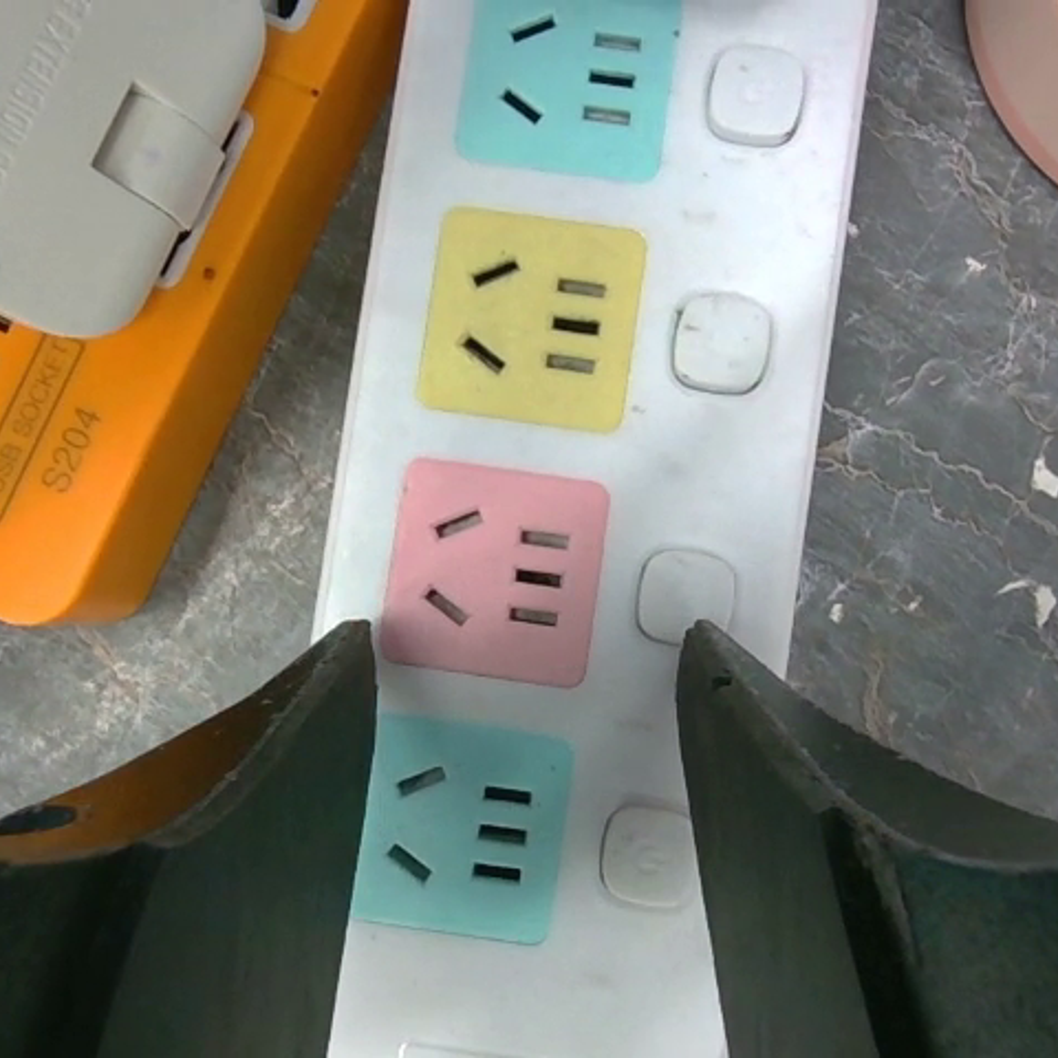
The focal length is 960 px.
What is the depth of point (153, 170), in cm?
14.4
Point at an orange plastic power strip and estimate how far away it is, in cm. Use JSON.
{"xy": [23, 441], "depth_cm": 15.7}
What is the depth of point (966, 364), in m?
0.193
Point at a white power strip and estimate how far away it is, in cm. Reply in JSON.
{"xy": [600, 287], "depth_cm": 15.6}
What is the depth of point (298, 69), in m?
0.163
